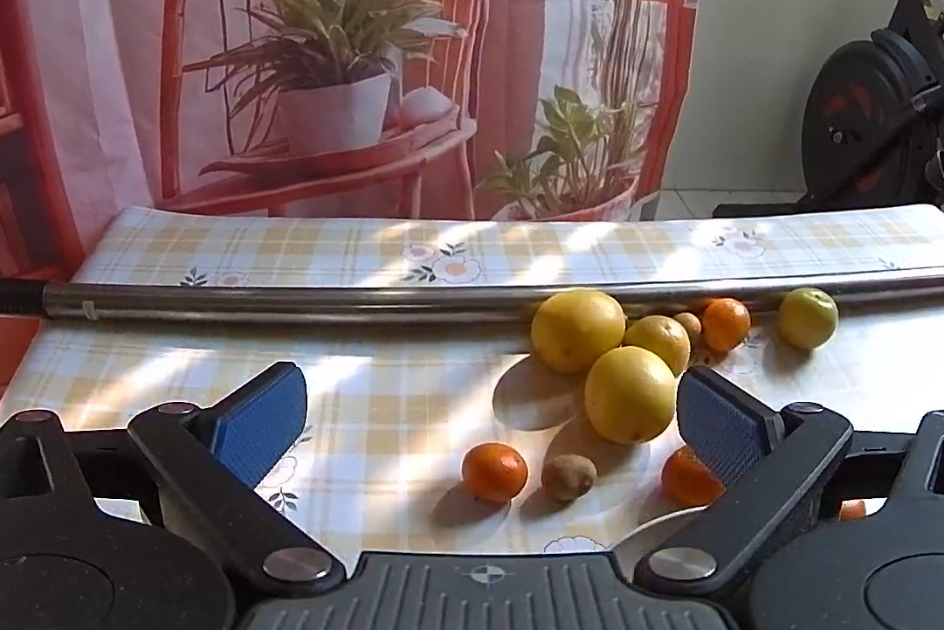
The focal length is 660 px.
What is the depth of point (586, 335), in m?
0.39
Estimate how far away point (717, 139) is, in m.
1.57
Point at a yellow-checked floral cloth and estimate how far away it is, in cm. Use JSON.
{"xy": [396, 400], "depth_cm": 38.7}
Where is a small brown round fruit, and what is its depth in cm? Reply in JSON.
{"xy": [567, 475], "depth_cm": 32.3}
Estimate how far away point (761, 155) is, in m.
1.59
